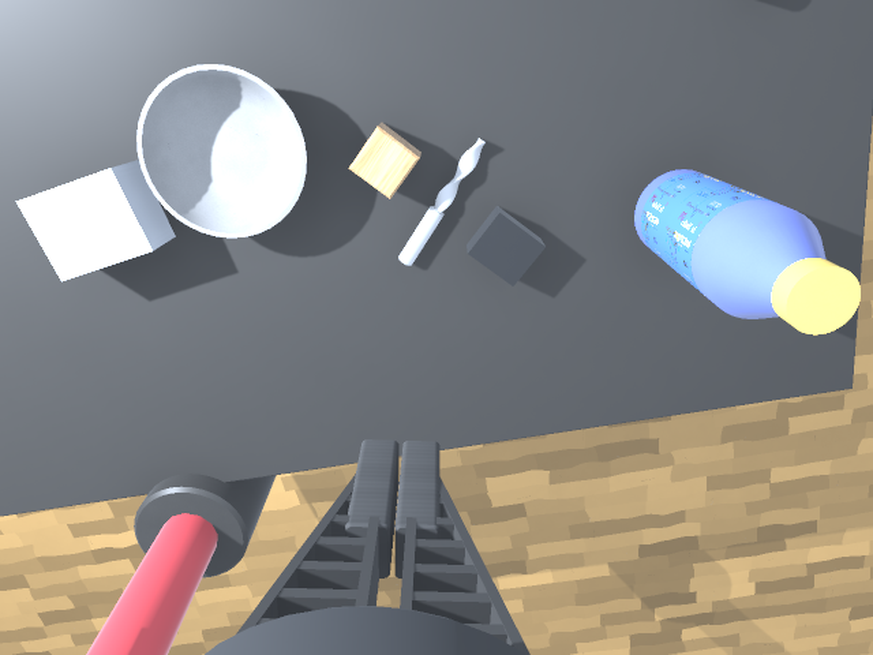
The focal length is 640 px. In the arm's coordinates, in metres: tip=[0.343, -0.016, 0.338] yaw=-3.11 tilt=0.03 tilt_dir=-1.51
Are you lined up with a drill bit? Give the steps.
Drill bit: pixel (439, 206)
Where the gripper would land: (425, 214)
Offset right in the picture ≈ 0.009 m
Offset up in the picture ≈ 0.006 m
Picture right, in the arm's axes = (cos(yaw), sin(yaw)) = (cos(-3.11), sin(-3.11)) = (-1.000, -0.032)
Picture up, in the arm's axes = (-sin(yaw), cos(yaw)) = (0.032, -1.000)
Move = offset right · picture right + offset up · picture up = 0.009 · (-1.000, -0.032) + 0.006 · (0.032, -1.000) = (-0.009, -0.006) m
New position = tip + move = (0.343, -0.016) + (-0.009, -0.006) = (0.334, -0.022) m
Length of the move = √((-0.009)² + (-0.006)²) = 0.011 m
Lined up (within 0.02 m)? 0.011 < 0.02, so yes
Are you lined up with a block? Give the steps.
Block: pixel (505, 246)
Where the gripper would land: (425, 214)
Offset right in the picture ≈ 0.052 m
Offset up in the picture ≈ -0.017 m
Picture right, in the arm's axes = (cos(yaw), sin(yaw)) = (cos(-3.11), sin(-3.11)) = (-1.000, -0.032)
Picture up, in the arm's axes = (-sin(yaw), cos(yaw)) = (0.032, -1.000)
Move = offset right · picture right + offset up · picture up = 0.052 · (-1.000, -0.032) + (-0.017) · (0.032, -1.000) = (-0.053, 0.015) m
New position = tip + move = (0.343, -0.016) + (-0.053, 0.015) = (0.290, -0.001) m
Length of the move = √((-0.053)² + 0.015²) = 0.055 m
Lined up (within 0.02 m)? 0.055 ≥ 0.02, so no
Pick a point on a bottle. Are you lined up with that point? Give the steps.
Bottle: pixel (745, 251)
Where the gripper would land: (425, 214)
Offset right in the picture ≈ 0.150 m
Offset up in the picture ≈ 0.014 m, ignoring height (the point only appears below the landing spot because of the viewpoint)
Picture right, in the arm's axes = (cos(yaw), sin(yaw)) = (cos(-3.11), sin(-3.11)) = (-1.000, -0.032)
Picture up, in the arm's axes = (-sin(yaw), cos(yaw)) = (0.032, -1.000)
Move = offset right · picture right + offset up · picture up = 0.150 · (-1.000, -0.032) + 0.014 · (0.032, -1.000) = (-0.150, -0.019) m
New position = tip + move = (0.343, -0.016) + (-0.150, -0.019) = (0.193, -0.035) m
Length of the move = √((-0.150)² + (-0.019)²) = 0.151 m
Lined up (within 0.02 m)? 0.151 ≥ 0.02, so no
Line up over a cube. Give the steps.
Cube: pixel (385, 160)
Where the gripper would land: (425, 214)
Offset right in the picture ≈ -0.025 m
Offset up in the picture ≈ 0.037 m
Picture right, in the arm's axes = (cos(yaw), sin(yaw)) = (cos(-3.11), sin(-3.11)) = (-1.000, -0.032)
Picture up, in the arm's axes = (-sin(yaw), cos(yaw)) = (0.032, -1.000)
Move = offset right · picture right + offset up · picture up = -0.025 · (-1.000, -0.032) + 0.037 · (0.032, -1.000) = (0.026, -0.036) m
New position = tip + move = (0.343, -0.016) + (0.026, -0.036) = (0.369, -0.052) m
Length of the move = √(0.026² + (-0.036)²) = 0.044 m
Lined up to begin with (within 0.02 m)? 0.044 ≥ 0.02, so no
